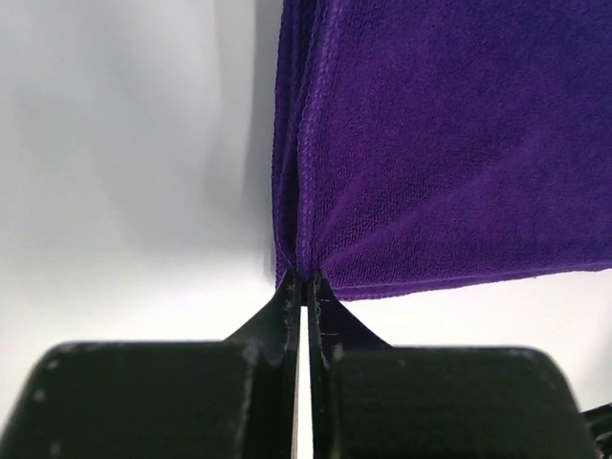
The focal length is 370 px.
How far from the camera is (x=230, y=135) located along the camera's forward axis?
0.446 ft

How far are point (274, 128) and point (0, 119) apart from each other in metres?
0.086

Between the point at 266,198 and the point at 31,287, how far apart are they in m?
0.096

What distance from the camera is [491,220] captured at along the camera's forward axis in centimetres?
19.0

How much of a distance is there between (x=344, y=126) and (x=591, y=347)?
0.315 metres

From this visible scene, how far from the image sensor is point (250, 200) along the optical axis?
151mm

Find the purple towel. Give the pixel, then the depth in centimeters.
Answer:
(459, 143), 16.5 centimeters

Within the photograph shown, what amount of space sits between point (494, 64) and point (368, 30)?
0.060m

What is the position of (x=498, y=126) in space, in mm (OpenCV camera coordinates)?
(85, -48, 167)

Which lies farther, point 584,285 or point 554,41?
point 584,285

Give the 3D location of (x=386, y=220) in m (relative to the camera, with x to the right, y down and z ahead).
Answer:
(0.035, -0.005, 0.169)

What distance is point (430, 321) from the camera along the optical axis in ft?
0.746

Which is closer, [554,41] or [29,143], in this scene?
[29,143]

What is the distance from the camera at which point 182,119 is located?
0.128m

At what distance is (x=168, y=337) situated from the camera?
6.85 inches

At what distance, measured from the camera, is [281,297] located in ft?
0.358

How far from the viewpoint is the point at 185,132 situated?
0.429 ft
